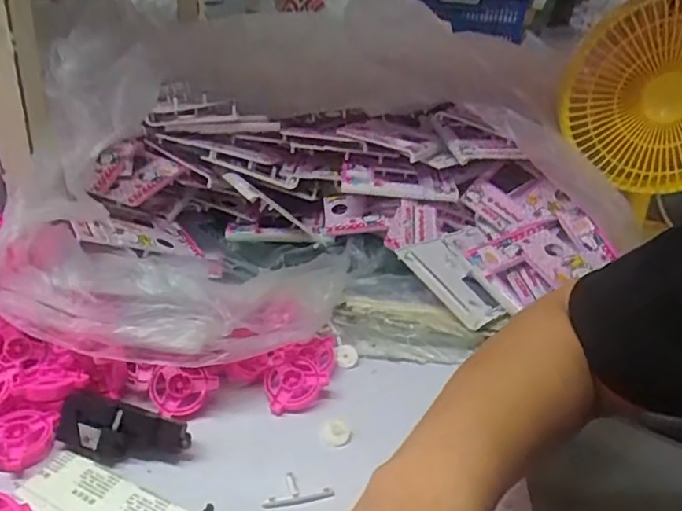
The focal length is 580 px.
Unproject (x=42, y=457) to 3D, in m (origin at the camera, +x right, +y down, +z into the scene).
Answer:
(-0.221, 0.149, 0.420)

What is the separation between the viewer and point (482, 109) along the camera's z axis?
0.665m

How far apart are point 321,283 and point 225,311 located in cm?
12.6

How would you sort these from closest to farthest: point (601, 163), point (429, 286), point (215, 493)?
point (215, 493) → point (429, 286) → point (601, 163)

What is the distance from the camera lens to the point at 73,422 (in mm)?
419

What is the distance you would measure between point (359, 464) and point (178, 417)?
0.495 ft

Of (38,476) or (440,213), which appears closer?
(38,476)

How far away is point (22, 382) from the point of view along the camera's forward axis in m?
0.447

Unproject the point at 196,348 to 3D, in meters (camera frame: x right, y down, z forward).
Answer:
(-0.115, 0.074, 0.456)

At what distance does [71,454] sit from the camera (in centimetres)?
42.7

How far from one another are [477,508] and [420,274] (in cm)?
36.9

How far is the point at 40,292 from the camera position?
1.549 feet

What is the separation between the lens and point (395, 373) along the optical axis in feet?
1.793

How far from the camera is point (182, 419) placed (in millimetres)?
468

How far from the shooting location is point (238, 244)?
0.735m

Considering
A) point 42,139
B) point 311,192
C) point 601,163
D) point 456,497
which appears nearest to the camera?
point 456,497

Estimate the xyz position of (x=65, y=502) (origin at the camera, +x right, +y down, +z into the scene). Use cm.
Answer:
(-19.0, 17.1, 39.3)

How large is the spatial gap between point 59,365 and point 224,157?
33.4 cm

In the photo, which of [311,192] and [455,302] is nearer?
[455,302]

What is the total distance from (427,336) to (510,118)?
274 mm

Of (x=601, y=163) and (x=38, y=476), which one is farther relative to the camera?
(x=601, y=163)

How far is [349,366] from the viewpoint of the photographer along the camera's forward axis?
0.542 m

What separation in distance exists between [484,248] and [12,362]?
474 millimetres
